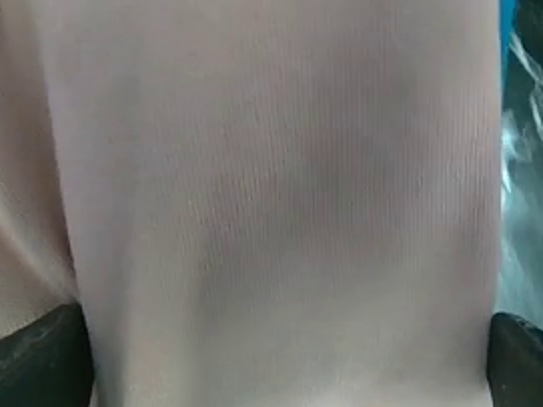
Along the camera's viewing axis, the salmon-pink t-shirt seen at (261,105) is 135 millimeters out.
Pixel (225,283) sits 141 millimeters from the camera.
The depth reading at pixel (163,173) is 137 millimeters.
